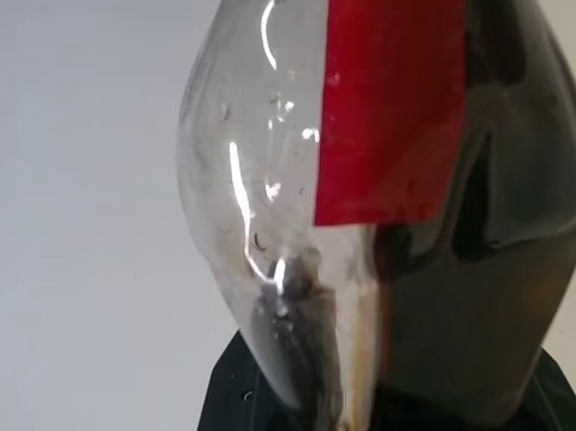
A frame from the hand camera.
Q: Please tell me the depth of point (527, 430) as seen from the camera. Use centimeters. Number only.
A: 6.6
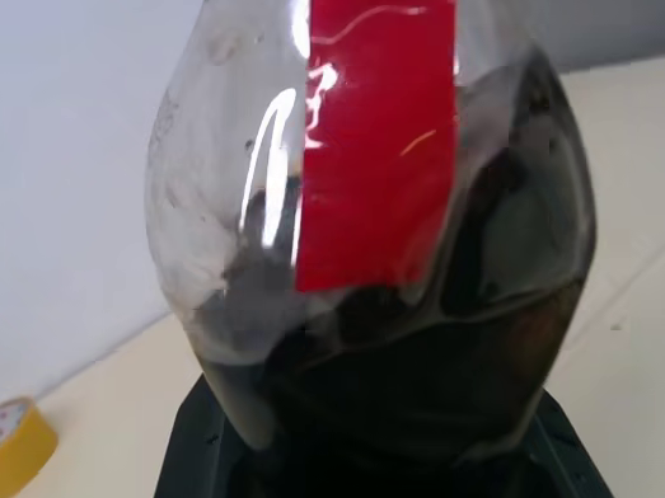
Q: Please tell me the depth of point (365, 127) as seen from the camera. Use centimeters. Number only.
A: 6.5
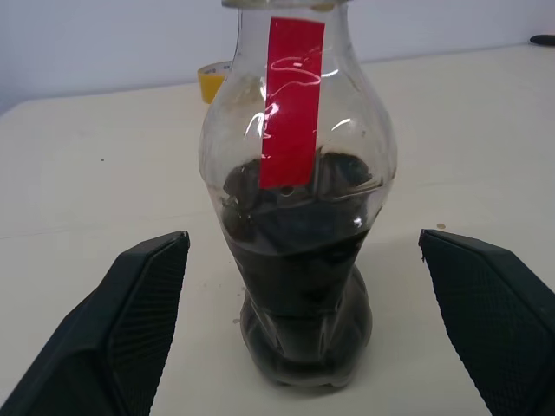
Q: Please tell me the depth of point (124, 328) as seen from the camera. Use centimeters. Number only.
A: 6.2
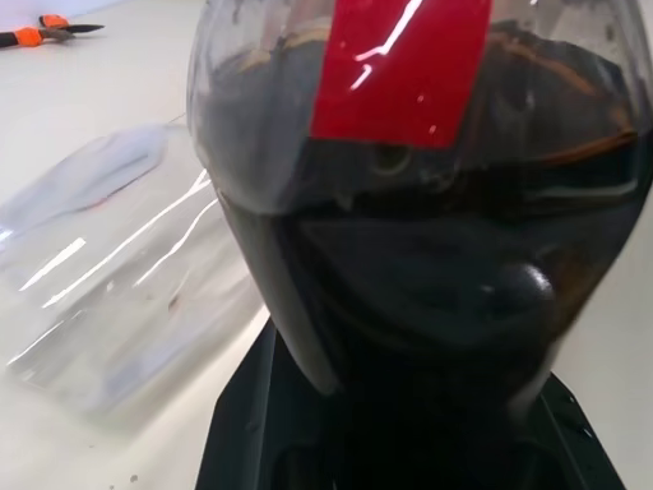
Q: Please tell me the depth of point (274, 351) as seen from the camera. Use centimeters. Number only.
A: 6.6
